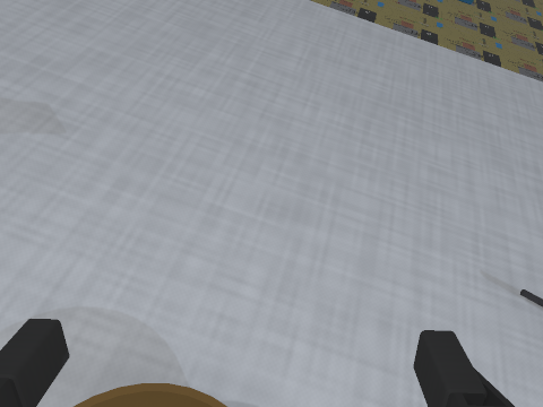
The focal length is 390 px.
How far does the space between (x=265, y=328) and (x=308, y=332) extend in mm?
23

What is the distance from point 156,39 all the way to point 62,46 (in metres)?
0.07

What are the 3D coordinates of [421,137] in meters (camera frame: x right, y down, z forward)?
(0.127, -0.056, 0.326)

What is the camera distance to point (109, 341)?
0.18 m

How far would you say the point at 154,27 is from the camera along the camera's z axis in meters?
0.35

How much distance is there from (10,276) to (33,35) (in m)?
0.21

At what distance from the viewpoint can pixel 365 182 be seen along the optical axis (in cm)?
28.1

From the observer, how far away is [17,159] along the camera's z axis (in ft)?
0.78

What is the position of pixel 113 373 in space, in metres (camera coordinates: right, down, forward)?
(-0.071, 0.077, 0.177)

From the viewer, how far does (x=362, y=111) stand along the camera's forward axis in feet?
1.09

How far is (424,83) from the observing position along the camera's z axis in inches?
14.97

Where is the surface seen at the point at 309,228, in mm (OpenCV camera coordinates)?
(24, 16, 247)

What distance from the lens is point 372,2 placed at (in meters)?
1.98

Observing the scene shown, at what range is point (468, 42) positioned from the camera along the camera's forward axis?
191.9cm

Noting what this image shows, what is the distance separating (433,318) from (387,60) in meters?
0.27

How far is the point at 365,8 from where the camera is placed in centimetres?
192.1

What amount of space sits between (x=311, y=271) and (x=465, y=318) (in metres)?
0.10

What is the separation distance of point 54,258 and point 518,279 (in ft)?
0.92

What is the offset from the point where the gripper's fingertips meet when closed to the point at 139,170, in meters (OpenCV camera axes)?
(-0.076, -0.055, 0.155)
